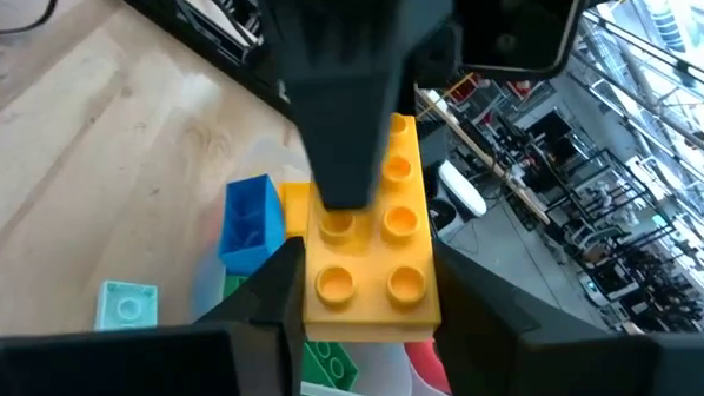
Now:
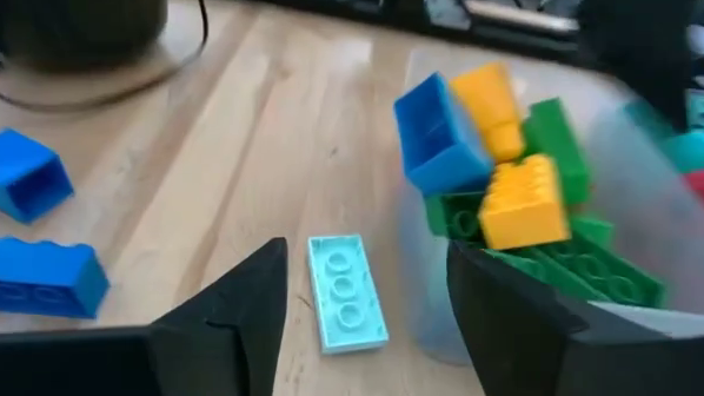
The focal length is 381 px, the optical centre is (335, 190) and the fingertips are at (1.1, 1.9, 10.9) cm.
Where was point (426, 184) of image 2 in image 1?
[231, 266]
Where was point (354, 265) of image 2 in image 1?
[144, 316]
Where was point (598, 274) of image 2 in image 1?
[325, 355]
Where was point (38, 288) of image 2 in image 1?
out of view
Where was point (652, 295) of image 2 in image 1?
[351, 376]
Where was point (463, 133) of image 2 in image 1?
[272, 235]
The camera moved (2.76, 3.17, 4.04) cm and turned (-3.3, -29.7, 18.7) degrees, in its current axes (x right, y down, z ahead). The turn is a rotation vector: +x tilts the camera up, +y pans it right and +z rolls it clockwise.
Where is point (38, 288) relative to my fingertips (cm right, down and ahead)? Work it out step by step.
In image 1: out of view, so can't triangulate
Depth ≈ 16.2 cm
Right of the camera ≈ -12.8 cm
Down from the camera ≈ 4.2 cm
Offset = (right, down, depth) - fingertips = (-12.8, 4.2, 16.2) - (1.1, 1.9, 10.9) = (-13.9, 2.3, 5.3) cm
If I closed now, would that point be between the fingertips? no
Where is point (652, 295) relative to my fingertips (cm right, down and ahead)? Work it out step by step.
In image 1: (351, 376)
Lens distortion: small
Corrected for the turn = (351, 376) rotated by (3.3, 29.7, -18.7) degrees = (640, 333)
Disparity in y = 333 - 295 = 38 px
Pixels from centre = 333 - 190 = 143 px
Depth = (focal length * move down - pixels from centre * move ahead) / disparity = (381 * 3.17 - 143 * 4.04) / 38 = (1207.77 - 577.72) / 38 = 630.05 / 38 = 16.6 cm
Right of the camera ≈ 14.0 cm
Down from the camera ≈ 4.6 cm
Offset = (right, down, depth) - fingertips = (14.0, 4.6, 16.6) - (1.1, 1.9, 10.9) = (12.9, 2.7, 5.7) cm
If I closed now, would that point be between the fingertips? no
